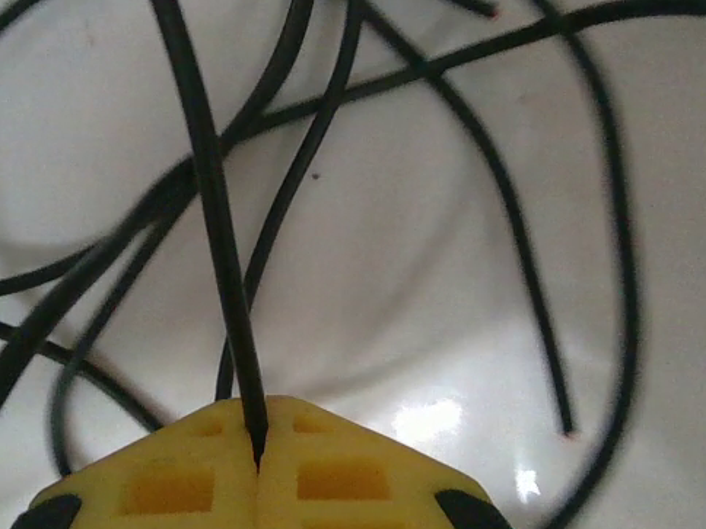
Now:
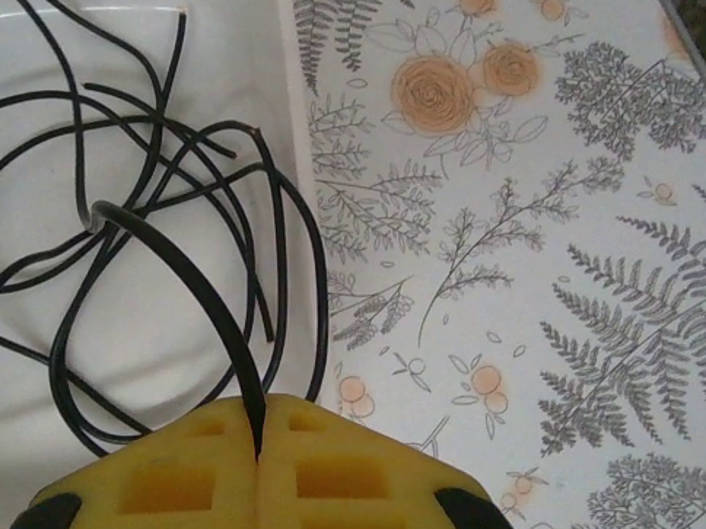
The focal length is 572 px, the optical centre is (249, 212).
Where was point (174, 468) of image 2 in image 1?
on the gripper
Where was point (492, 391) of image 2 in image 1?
out of view
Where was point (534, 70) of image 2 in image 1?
out of view
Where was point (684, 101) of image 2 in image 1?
out of view
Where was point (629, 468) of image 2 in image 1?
out of view
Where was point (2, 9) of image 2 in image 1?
out of view
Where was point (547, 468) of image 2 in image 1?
out of view
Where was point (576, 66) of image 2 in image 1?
out of view
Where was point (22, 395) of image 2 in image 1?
hidden
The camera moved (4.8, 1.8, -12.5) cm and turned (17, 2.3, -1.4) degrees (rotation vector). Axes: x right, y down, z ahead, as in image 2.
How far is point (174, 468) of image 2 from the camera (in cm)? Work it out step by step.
In image 1: it moves with the camera, so can't triangulate
Estimated depth: about 7.2 cm
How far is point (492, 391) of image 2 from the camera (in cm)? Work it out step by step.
In image 1: out of view, so can't triangulate
Estimated depth: about 23.5 cm
